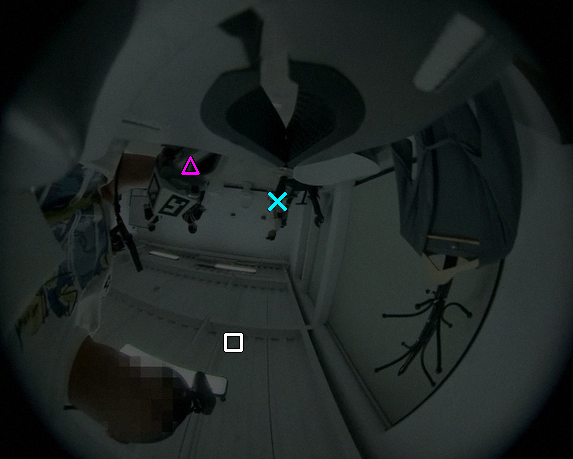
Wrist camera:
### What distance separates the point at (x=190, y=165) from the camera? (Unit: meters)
0.20 m

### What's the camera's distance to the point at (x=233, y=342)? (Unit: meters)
1.46 m

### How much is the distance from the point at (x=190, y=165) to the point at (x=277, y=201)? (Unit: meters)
2.93 m

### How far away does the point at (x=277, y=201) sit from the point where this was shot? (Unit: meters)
3.08 m

